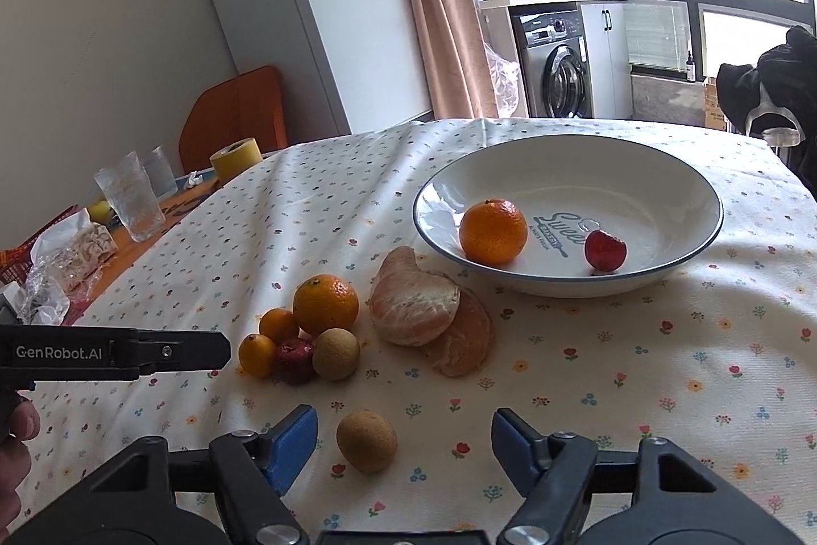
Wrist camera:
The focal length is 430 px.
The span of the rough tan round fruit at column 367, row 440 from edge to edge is 25 mm.
